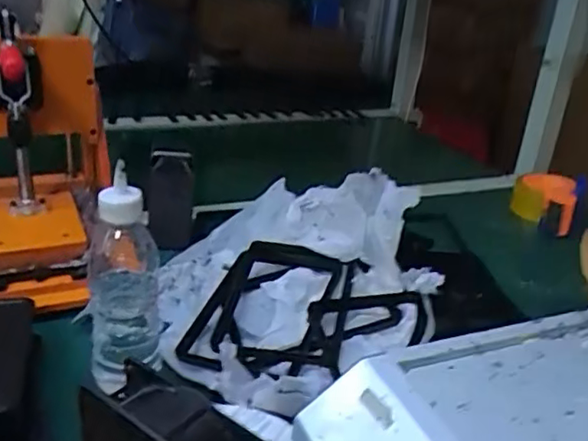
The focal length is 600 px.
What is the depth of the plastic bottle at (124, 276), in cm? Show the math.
Endpoints: (120, 158), (120, 389)
Physical span ≈ 19.1 cm
Span in pixels = 389 - 158 = 231 px
Distance from the camera = focal length · physical span / span in pixels = 600 · 19.1 / 231 = 49.6 cm
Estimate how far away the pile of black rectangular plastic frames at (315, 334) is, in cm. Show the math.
Endpoints: (198, 314), (427, 326)
Physical span ≈ 23.0 cm
Span in pixels = √((427 - 198)² + (326 - 314)²) = 229 px
Distance from the camera = focal length · physical span / span in pixels = 600 · 23.0 / 229 = 60.3 cm
